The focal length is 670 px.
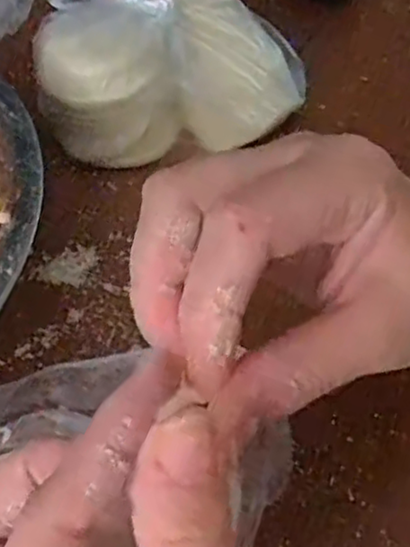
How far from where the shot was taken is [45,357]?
31.1 centimetres

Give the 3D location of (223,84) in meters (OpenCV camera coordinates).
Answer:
(0.011, -0.109, 0.382)

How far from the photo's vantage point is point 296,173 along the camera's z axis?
0.18m

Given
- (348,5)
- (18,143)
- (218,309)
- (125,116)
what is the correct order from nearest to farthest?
(218,309)
(18,143)
(125,116)
(348,5)

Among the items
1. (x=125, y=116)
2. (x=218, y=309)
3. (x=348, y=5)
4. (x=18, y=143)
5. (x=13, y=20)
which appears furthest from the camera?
(x=348, y=5)

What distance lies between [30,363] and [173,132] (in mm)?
149

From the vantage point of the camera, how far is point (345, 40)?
1.824 feet

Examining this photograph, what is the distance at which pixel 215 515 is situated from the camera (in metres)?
0.14

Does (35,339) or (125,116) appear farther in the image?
(125,116)

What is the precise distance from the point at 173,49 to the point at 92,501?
0.28 metres

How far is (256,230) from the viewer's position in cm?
16.5

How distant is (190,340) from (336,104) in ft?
1.54

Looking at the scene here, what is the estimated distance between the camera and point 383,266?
0.20 meters

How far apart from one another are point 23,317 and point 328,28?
374mm

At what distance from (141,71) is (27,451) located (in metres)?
0.23

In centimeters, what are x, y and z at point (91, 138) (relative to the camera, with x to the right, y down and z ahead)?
(-6.3, -7.5, 36.4)

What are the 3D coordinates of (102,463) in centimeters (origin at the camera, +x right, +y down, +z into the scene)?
(-2.4, 4.3, 15.8)

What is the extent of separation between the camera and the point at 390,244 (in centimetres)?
19.3

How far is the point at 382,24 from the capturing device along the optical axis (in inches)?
21.34

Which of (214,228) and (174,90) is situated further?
(174,90)

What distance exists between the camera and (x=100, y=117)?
0.36m

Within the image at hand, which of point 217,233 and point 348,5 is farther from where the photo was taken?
point 348,5
